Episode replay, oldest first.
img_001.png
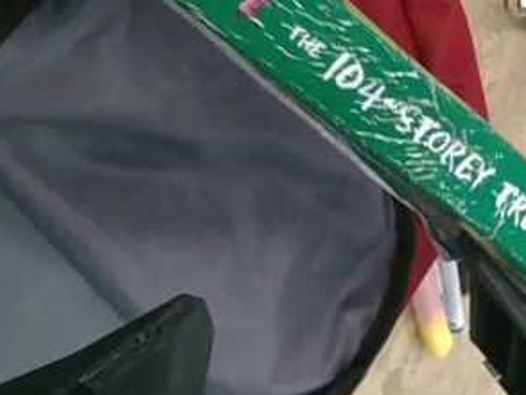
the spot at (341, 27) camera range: 6 inches.
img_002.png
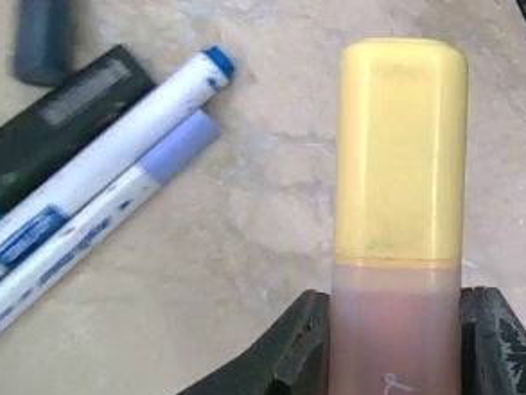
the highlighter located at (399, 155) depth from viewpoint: 5 inches.
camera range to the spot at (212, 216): 12 inches.
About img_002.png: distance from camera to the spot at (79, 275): 12 inches.
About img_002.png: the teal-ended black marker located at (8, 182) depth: 12 inches.
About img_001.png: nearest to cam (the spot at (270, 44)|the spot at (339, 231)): The spot at (270, 44).
